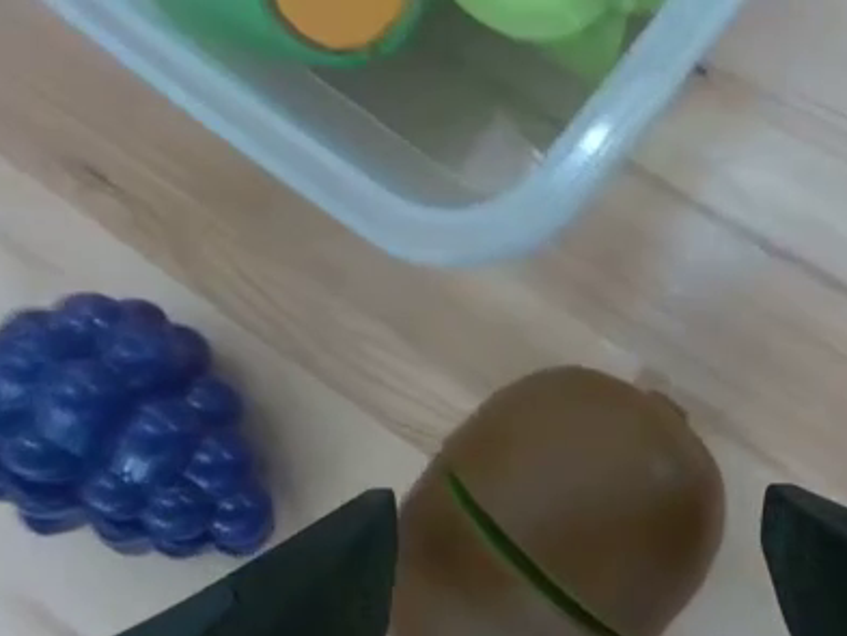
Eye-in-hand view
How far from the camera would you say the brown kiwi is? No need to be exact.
The brown kiwi sits 11 centimetres from the camera.
